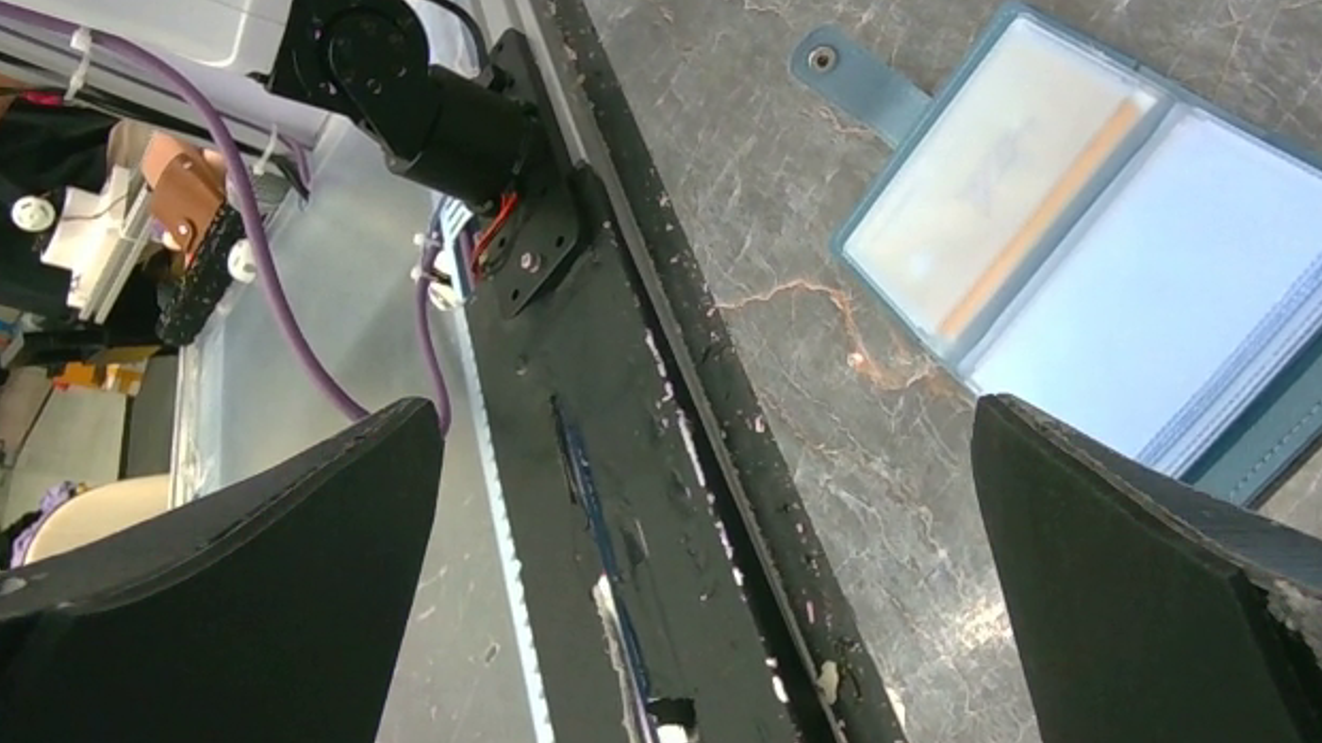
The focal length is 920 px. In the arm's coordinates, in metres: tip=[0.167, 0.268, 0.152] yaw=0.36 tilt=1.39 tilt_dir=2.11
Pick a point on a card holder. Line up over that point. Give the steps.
Card holder: at (1135, 265)
Where the gripper would land: (1081, 534)
Gap right in the picture ≈ 0.032 m
Gap up in the picture ≈ 0.063 m
Picture right, in the arm's axes = (cos(yaw), sin(yaw)) = (cos(0.36), sin(0.36)) = (0.936, 0.352)
Picture up, in the arm's axes = (-sin(yaw), cos(yaw)) = (-0.352, 0.936)
Move = gap right * picture right + gap up * picture up = 0.032 * (0.936, 0.352) + 0.063 * (-0.352, 0.936) = (0.008, 0.070) m
New position = tip + move = (0.167, 0.268) + (0.008, 0.070) = (0.175, 0.338) m
Distance to move = sqrt(0.008^2 + 0.070^2) = 0.070 m
Lined up before the move (within 0.02 m)? 0.070 >= 0.02, so no
